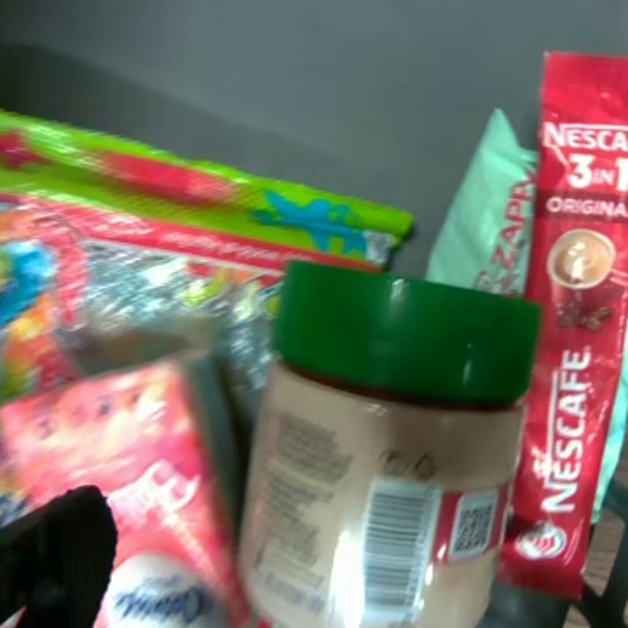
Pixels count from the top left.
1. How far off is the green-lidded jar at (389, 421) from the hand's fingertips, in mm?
Roughly 25 mm.
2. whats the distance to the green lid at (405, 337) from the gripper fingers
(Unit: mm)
My estimate: 37 mm.
